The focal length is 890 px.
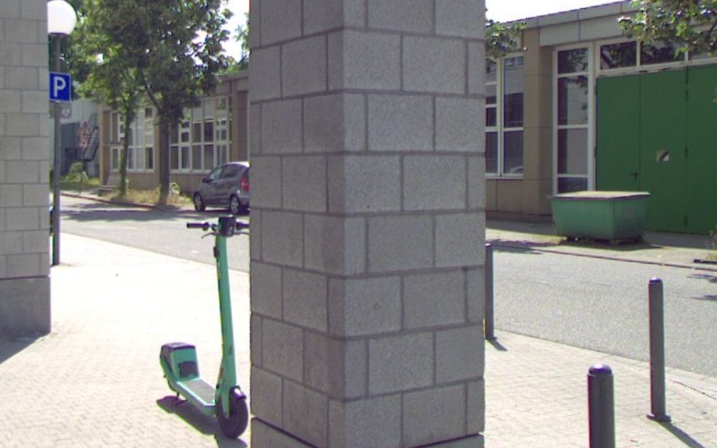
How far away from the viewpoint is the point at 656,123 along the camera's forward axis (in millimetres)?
20431

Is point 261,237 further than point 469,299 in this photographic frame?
No

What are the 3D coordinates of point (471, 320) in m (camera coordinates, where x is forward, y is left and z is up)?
(9.66, -1.17, -0.97)

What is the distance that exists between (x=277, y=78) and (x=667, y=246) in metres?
14.6

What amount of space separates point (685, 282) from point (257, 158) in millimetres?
10068

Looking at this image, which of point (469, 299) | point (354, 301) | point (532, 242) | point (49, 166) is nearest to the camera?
point (49, 166)

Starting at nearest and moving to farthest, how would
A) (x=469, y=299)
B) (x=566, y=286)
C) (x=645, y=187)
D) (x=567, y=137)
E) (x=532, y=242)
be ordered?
(x=469, y=299) → (x=566, y=286) → (x=532, y=242) → (x=645, y=187) → (x=567, y=137)

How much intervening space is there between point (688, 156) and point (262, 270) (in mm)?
18044

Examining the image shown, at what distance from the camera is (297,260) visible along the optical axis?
324 centimetres

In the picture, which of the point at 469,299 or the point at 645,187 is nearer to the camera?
the point at 469,299

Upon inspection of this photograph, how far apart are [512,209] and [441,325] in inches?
606

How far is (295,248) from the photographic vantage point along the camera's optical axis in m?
3.26

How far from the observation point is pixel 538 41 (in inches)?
877

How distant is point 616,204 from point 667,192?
3.50m

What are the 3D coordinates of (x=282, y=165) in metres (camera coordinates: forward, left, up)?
(3.31, 0.29, 0.21)

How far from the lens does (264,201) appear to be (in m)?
3.40

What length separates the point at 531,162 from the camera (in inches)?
890

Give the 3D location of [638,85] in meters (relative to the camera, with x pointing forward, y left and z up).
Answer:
(20.68, -6.17, 3.00)

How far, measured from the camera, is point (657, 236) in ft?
60.8

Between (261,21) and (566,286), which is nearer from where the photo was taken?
(261,21)

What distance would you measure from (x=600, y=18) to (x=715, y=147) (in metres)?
3.73

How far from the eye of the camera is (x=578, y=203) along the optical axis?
707 inches

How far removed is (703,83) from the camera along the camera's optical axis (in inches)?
768
